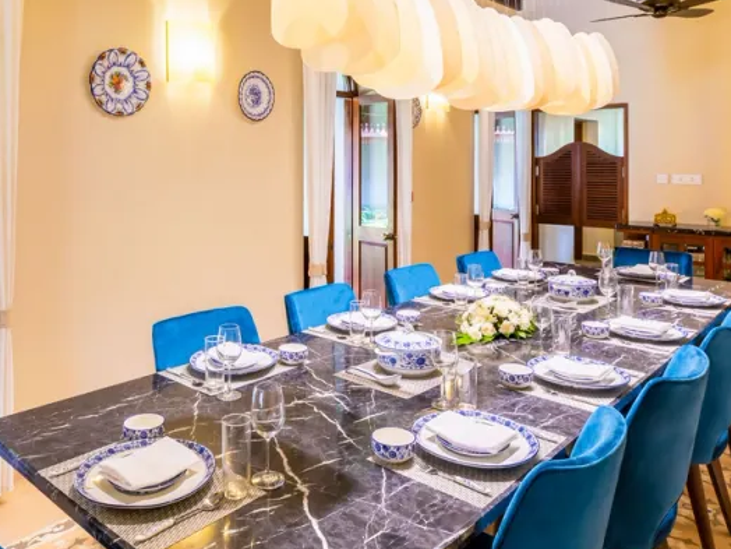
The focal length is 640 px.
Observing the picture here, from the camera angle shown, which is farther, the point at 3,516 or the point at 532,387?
the point at 3,516

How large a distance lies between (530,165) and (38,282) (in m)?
5.18

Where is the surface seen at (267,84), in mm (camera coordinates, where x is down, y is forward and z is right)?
(-1131, 3656, -590)

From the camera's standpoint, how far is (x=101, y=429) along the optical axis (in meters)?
1.54

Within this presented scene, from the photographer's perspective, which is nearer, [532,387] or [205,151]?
[532,387]

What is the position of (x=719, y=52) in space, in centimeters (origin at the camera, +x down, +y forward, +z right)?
(-193, 571, 301)

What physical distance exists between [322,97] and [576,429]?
2.87 metres

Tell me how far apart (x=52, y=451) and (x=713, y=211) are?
5712mm

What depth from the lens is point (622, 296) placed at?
2.86 m

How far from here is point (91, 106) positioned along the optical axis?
277cm

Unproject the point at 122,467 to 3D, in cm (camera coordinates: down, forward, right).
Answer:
(38, 127, -49)

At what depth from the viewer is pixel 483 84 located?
224 centimetres

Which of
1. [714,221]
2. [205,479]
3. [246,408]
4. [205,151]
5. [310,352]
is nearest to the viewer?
[205,479]

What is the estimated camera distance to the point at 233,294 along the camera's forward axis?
12.0ft

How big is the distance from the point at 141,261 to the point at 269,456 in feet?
6.40

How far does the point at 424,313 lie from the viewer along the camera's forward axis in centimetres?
280

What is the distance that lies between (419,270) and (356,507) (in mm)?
2317

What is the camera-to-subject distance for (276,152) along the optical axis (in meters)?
3.80

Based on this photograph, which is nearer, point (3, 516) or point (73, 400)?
point (73, 400)

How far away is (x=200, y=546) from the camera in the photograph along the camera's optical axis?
3.62 feet

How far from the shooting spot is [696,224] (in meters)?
5.96

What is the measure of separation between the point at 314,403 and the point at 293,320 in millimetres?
897

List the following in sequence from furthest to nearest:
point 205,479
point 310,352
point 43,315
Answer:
point 43,315 > point 310,352 > point 205,479
